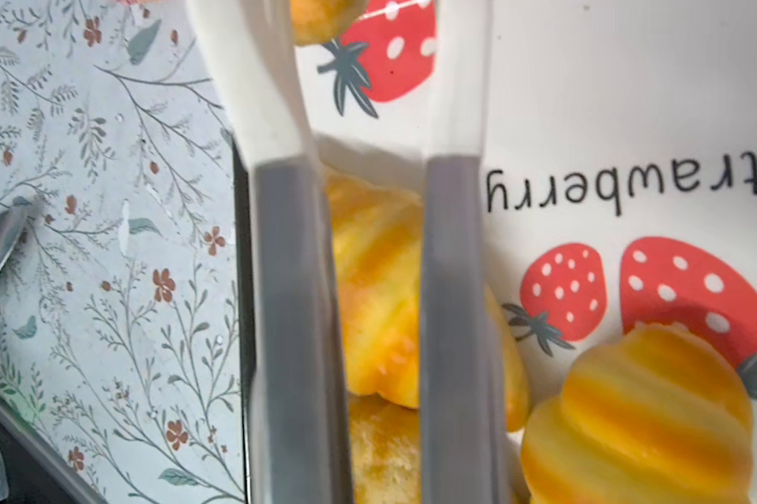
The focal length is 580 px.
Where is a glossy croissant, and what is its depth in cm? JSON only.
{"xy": [636, 452], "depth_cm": 16.8}
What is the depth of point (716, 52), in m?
0.20
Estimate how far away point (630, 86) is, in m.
0.21
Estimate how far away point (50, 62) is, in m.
0.39
